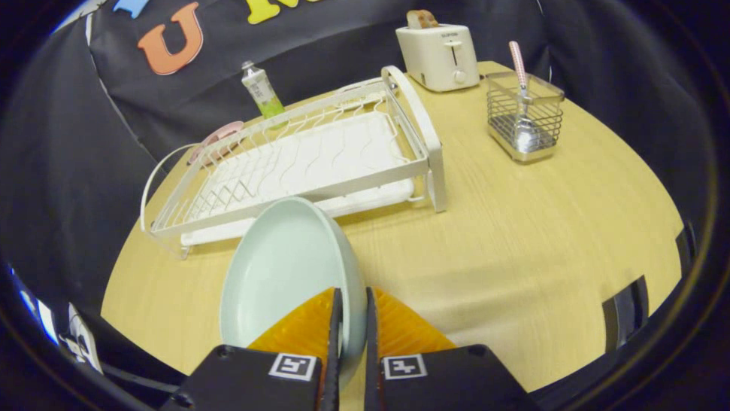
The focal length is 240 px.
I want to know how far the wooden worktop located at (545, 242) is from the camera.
7.3 inches.
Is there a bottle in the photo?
Yes, there is.
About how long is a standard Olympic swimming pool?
An Olympic swimming pool is 50 metres long.
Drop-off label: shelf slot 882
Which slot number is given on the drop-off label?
Slot 882
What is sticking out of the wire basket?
A utensil with a red and white handle is in the wire basket.
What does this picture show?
A gripper with orange fingers is holding a pale bowl or plate over a wooden table with several kitchen items on it.
